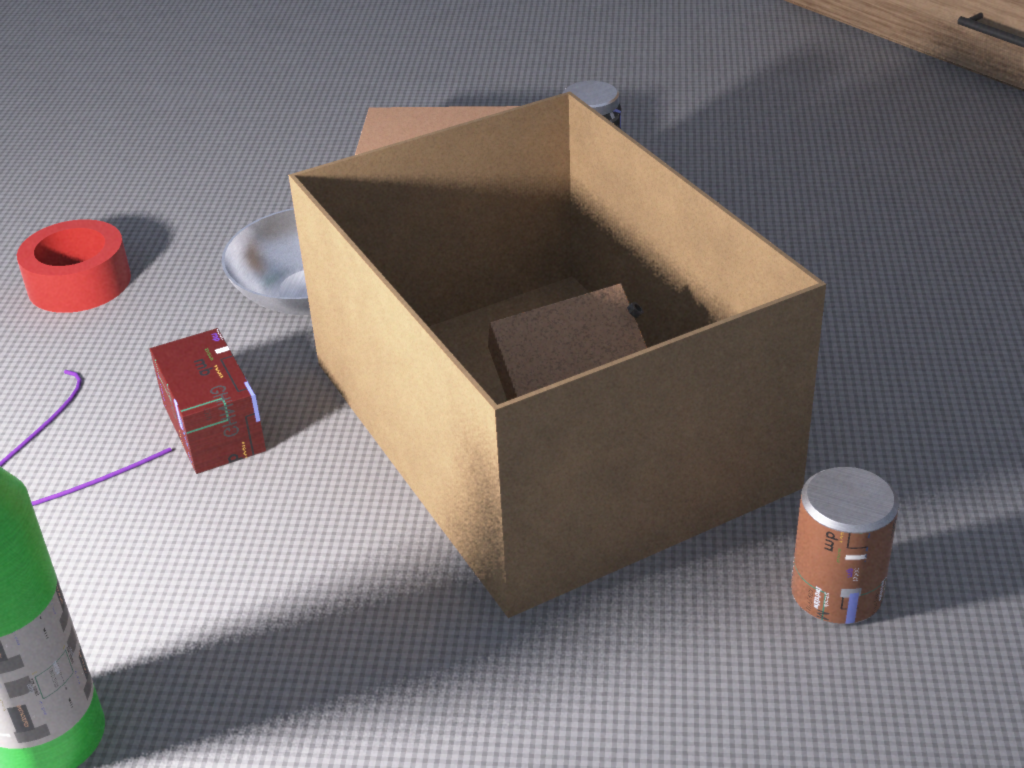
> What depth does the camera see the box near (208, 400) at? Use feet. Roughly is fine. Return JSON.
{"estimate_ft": 4}
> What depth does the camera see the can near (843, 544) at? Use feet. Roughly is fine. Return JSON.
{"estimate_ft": 4}
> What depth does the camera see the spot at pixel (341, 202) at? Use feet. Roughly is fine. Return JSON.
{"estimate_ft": 4}
